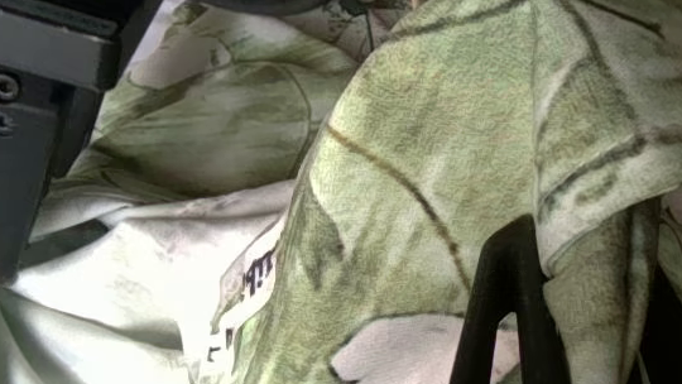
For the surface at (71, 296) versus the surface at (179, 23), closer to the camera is the surface at (71, 296).
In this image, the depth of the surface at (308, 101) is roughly 344mm.
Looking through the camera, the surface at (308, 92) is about 345mm away.
